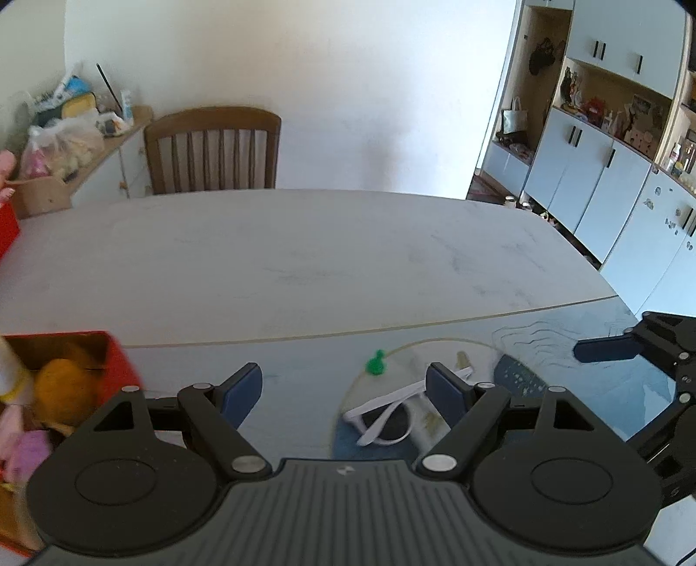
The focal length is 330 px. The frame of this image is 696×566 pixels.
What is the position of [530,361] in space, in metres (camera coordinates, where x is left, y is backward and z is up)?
(-0.203, -0.311, -0.078)

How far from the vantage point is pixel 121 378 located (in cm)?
19.4

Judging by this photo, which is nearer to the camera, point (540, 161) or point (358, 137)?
point (358, 137)

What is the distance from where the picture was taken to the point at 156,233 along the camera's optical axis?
1.288 feet

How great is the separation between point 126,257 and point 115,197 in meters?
0.456

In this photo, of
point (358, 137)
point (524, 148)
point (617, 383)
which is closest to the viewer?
point (617, 383)

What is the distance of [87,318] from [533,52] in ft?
11.119

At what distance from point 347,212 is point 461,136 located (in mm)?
975

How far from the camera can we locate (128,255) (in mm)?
354

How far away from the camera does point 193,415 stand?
0.263ft

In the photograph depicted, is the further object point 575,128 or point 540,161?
point 540,161

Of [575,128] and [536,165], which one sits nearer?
[575,128]

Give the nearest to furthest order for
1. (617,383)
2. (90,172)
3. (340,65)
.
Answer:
(617,383)
(90,172)
(340,65)

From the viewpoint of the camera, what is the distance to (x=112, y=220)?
1.329ft

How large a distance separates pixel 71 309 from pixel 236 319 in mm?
210

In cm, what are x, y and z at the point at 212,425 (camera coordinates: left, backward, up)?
(3.5, -7.5, -3.5)

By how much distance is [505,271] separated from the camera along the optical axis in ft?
1.402

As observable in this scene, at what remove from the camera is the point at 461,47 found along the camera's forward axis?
0.890 metres

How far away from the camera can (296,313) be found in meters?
0.324

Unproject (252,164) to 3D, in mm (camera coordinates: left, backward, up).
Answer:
(308, -992, 417)

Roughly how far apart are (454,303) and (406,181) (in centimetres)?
101.5

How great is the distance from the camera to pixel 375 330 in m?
0.321

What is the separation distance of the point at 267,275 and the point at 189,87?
2.933ft
